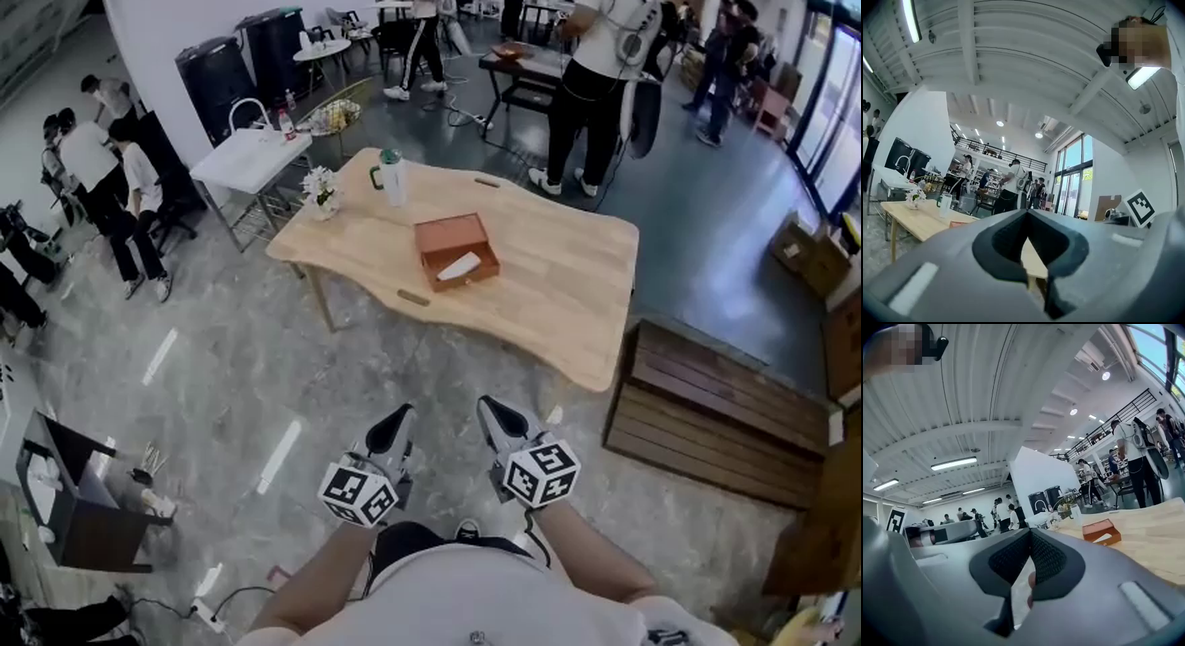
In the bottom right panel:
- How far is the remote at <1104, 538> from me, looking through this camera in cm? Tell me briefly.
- From the viewpoint of this photo, the remote at <1104, 538> is 45 centimeters away.
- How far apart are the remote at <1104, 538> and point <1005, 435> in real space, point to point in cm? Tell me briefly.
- From the remote at <1104, 538> to point <1005, 435> it is 257 centimeters.
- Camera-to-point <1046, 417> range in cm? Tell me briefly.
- In camera coordinates, point <1046, 417> has a depth of 586 centimeters.
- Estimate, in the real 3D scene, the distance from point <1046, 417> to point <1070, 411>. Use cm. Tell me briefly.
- The straight-line distance between point <1046, 417> and point <1070, 411> is 196 centimeters.
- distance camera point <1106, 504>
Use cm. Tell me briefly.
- From where the picture was taken, point <1106, 504> is about 203 centimeters away.
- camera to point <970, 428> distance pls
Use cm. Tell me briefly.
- Point <970, 428> sits 149 centimeters from the camera.
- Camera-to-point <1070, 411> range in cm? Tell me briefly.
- Looking through the camera, point <1070, 411> is about 437 centimeters away.
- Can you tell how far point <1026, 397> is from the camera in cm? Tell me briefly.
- In camera coordinates, point <1026, 397> has a depth of 133 centimeters.
